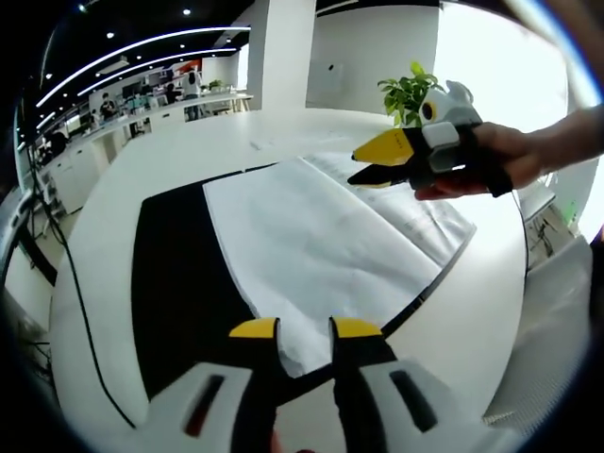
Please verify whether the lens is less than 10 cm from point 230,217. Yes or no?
No.
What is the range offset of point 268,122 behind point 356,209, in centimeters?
Approx. 39.0 cm.
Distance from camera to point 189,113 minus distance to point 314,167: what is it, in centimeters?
Approx. 282.0 cm.
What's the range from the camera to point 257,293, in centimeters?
Approx. 15.8 cm.
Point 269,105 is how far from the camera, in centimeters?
Approx. 239.6 cm.
